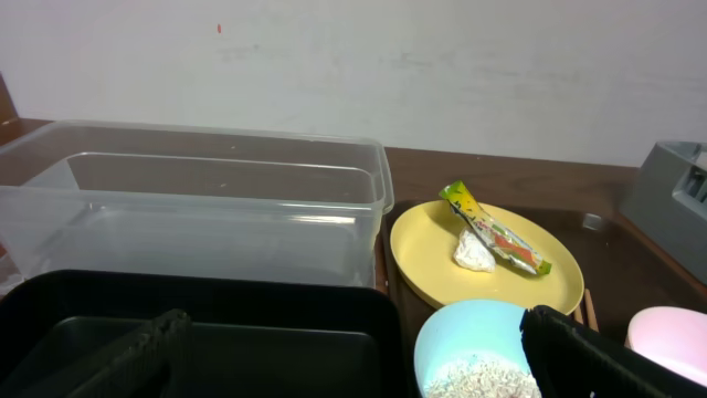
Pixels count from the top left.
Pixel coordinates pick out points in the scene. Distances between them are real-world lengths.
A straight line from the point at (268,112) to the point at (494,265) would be 41 cm long.
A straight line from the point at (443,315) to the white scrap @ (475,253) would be 12 cm long.
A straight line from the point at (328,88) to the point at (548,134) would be 37 cm long.
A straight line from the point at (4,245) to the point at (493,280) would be 43 cm long.
